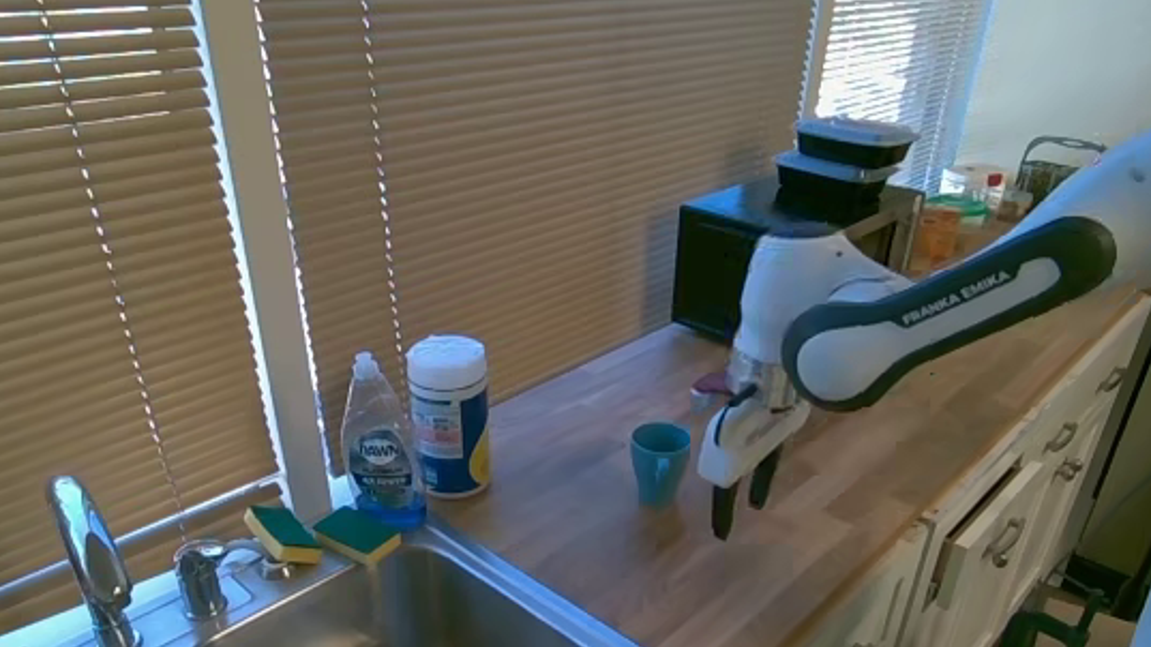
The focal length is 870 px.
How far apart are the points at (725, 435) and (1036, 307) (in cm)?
29.7
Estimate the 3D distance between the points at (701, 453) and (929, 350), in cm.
25.2
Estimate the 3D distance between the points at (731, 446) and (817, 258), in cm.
19.8
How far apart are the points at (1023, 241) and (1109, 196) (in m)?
0.06
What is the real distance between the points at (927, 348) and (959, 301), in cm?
4.4
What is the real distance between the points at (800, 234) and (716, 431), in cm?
20.3
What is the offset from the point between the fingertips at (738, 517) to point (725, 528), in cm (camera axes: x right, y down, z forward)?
-2.6, 0.8, -4.4
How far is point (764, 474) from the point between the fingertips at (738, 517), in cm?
5.9
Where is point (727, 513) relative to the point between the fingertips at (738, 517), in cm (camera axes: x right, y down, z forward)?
-2.7, -1.0, -5.9
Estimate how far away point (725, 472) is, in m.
0.88
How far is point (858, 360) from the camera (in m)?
0.73
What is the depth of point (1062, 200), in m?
0.66
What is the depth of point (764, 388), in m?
0.88
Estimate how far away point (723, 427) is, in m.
0.87
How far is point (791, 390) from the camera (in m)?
0.88
